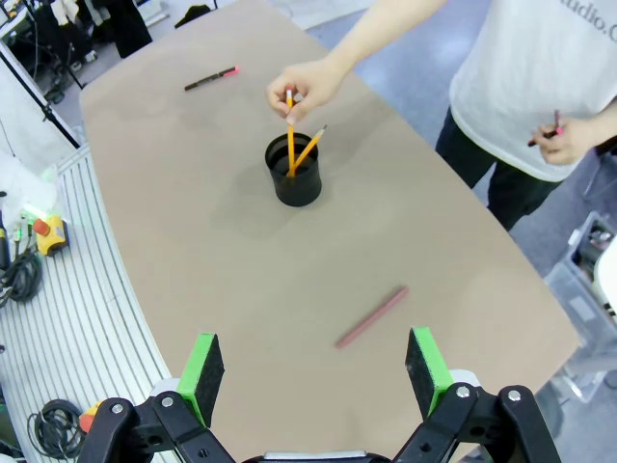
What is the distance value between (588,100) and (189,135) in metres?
0.791

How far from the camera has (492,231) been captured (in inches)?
21.48

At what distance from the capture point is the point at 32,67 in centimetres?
216.7

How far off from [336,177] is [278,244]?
15.9 cm

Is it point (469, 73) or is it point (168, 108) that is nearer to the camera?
point (469, 73)

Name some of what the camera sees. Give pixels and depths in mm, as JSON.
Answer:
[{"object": "pen holder", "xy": [295, 178], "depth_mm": 518}, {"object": "orange pencil", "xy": [289, 135], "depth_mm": 504}, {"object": "reddish-brown pencil", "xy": [371, 315], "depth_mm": 513}]

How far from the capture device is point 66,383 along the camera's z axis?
2.087 feet

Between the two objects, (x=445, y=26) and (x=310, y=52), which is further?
(x=445, y=26)

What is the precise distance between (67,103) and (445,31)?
9.602 ft

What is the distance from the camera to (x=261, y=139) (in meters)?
0.657

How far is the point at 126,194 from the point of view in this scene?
642 millimetres

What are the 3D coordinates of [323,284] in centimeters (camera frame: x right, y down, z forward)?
(2.3, 6.7, 54.2)

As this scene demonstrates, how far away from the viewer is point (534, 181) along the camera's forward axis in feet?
2.433

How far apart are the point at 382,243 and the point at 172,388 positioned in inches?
19.06

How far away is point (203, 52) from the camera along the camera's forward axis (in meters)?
0.783

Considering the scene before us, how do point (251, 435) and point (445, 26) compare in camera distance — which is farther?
point (445, 26)

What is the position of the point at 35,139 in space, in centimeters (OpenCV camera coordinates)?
(-159.0, -58.9, 152.9)

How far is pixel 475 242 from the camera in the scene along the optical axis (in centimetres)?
54.2
